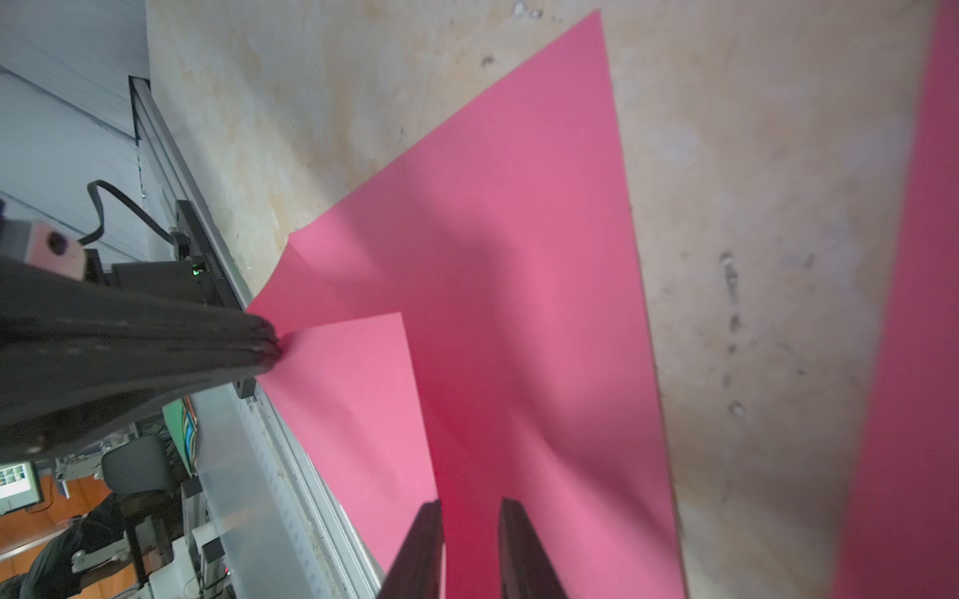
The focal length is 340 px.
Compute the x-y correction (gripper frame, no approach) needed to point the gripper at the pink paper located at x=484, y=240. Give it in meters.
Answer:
Go 0.003 m right and 0.060 m up.
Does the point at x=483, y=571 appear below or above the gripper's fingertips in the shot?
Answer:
The point at x=483, y=571 appears below the gripper's fingertips in the shot.
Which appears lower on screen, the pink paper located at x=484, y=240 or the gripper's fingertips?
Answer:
The gripper's fingertips are lower in the 2D image.
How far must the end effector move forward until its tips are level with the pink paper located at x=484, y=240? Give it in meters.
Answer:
0.046 m or so.
